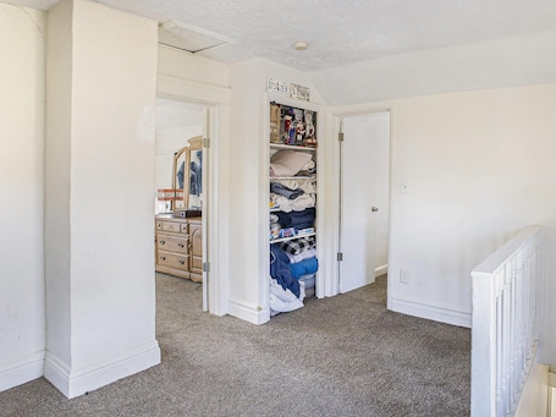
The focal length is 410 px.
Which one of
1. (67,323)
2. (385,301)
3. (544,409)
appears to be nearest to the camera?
(67,323)

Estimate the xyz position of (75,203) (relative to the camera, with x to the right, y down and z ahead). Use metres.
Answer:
(-1.09, -0.03, 2.35)

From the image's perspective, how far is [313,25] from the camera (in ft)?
8.08

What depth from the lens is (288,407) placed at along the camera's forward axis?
7.19 ft

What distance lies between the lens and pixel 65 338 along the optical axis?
2.45 meters

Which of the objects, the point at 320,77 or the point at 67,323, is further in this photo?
the point at 320,77

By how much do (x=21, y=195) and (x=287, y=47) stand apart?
6.35ft

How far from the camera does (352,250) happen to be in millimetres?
4223

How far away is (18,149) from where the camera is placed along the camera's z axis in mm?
2505

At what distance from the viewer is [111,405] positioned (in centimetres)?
230

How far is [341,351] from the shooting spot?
111 inches

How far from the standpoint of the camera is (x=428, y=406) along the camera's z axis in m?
2.13

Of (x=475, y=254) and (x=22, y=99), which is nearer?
(x=22, y=99)

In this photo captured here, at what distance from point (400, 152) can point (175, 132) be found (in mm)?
3401

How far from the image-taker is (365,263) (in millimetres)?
4431

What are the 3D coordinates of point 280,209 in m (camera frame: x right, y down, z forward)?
(0.03, 0.01, 3.70)

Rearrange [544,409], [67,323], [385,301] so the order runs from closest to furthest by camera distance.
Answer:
[67,323]
[544,409]
[385,301]

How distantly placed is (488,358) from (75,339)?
210 centimetres

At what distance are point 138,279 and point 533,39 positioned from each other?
9.67 feet

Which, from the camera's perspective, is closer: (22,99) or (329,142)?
(22,99)

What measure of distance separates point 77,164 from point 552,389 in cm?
358

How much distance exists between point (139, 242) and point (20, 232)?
25.6 inches

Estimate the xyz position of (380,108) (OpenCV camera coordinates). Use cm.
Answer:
(94, -92, 358)
